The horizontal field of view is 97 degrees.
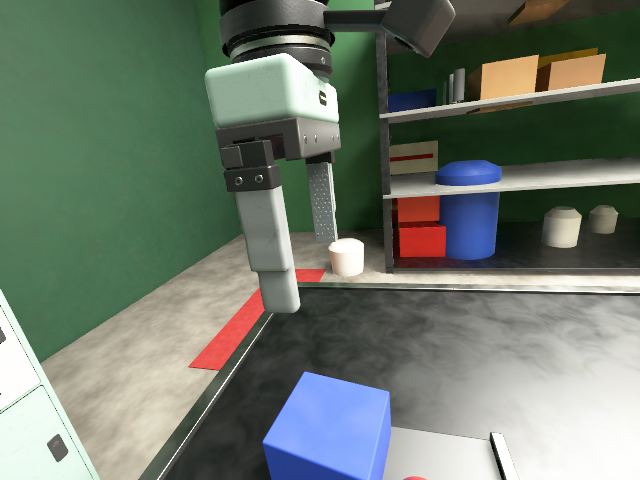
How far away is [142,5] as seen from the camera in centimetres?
282.9

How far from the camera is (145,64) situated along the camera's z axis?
2.845 metres

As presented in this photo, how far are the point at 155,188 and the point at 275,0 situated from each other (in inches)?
128.63

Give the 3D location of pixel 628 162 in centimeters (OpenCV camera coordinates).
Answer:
(277.6, -69.7, 256.7)

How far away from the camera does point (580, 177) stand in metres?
2.196

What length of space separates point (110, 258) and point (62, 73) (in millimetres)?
1444

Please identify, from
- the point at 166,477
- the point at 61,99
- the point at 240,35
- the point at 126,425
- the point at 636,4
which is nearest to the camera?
the point at 240,35

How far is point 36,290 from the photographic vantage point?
194.5cm

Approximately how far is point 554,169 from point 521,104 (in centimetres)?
81.2

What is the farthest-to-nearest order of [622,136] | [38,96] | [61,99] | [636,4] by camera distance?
[622,136] > [636,4] > [61,99] > [38,96]

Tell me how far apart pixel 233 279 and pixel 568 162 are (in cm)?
365.5

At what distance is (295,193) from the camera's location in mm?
4061

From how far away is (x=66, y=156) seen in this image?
2143mm

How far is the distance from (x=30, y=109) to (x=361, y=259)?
8.836ft

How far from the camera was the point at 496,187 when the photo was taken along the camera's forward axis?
219.5 centimetres

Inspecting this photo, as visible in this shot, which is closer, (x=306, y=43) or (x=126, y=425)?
(x=306, y=43)

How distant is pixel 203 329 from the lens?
6.954ft

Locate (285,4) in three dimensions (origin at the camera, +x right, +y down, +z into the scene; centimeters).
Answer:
(-1.7, -11.9, 14.4)

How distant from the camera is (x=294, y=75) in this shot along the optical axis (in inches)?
5.26

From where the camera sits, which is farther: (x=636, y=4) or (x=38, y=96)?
(x=636, y=4)

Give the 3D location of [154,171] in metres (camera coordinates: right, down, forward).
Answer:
(-1.693, -0.701, 2.918)

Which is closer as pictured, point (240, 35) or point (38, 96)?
point (240, 35)

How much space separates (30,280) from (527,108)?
15.332 feet
